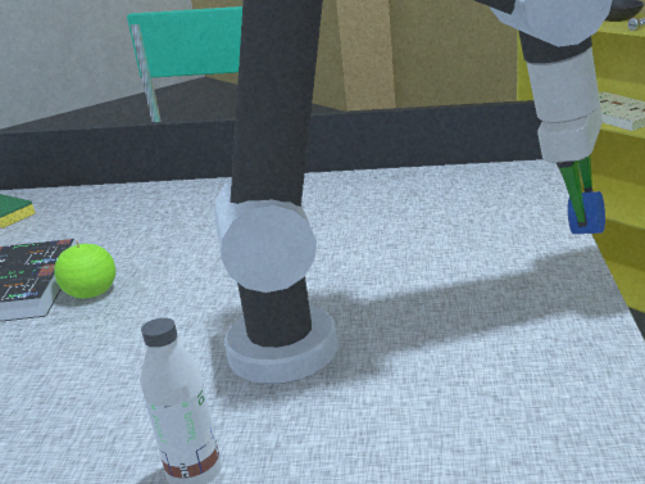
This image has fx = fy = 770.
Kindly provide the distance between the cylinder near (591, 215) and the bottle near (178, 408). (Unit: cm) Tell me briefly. 54.6cm or so.
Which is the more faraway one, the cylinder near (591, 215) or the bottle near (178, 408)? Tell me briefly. The farther one is the cylinder.
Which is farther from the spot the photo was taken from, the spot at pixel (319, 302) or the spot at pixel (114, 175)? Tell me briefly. I'd go with the spot at pixel (114, 175).
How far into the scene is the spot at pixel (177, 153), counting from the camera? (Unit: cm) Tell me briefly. The depth is 153.1cm.
